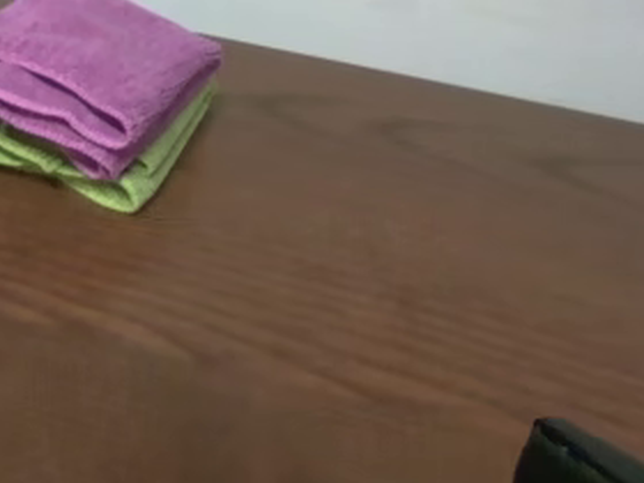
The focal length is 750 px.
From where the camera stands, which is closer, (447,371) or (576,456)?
(576,456)

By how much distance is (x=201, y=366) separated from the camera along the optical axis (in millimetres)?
321

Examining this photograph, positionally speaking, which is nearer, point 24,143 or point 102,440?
point 102,440

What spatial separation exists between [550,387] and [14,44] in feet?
1.008

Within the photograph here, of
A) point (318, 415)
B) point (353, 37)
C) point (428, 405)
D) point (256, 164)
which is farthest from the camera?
point (353, 37)

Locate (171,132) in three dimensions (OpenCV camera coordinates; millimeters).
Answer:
(-86, -62, 416)

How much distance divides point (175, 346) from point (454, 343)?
134 millimetres

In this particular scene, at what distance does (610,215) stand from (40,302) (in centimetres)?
36.0

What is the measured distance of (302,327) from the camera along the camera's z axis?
14.08 inches

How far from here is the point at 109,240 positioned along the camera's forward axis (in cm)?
37.1

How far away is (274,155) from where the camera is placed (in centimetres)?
47.3

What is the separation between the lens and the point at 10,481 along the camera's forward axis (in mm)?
255

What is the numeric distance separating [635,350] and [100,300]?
0.263m

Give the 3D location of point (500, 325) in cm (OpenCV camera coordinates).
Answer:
(8.4, 4.0, 39.5)

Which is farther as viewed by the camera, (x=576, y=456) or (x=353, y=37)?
(x=353, y=37)

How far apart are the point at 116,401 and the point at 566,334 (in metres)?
0.228

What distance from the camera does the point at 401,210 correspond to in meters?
0.459

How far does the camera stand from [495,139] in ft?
1.854

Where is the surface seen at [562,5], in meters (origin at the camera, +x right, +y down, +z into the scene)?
(0.181, -0.184, 0.614)

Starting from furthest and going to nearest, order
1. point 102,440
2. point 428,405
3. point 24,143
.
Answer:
point 24,143 → point 428,405 → point 102,440

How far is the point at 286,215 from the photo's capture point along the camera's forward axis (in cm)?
42.6

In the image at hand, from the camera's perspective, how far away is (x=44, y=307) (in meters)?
0.324

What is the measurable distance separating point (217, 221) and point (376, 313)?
0.319ft
